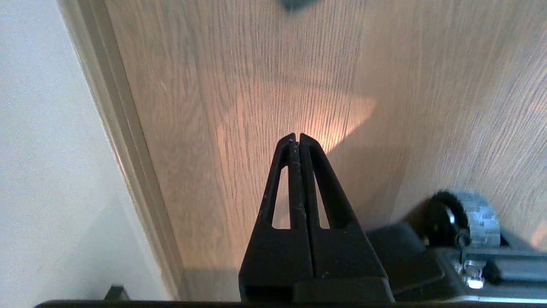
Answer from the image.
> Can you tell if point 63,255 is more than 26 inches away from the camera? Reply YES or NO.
NO
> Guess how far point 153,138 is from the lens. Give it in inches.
20.3 inches
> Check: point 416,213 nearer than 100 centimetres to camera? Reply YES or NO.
YES
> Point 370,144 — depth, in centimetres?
51.6 centimetres
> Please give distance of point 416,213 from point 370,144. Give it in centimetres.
21.5 centimetres
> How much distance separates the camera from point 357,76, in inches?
17.6 inches
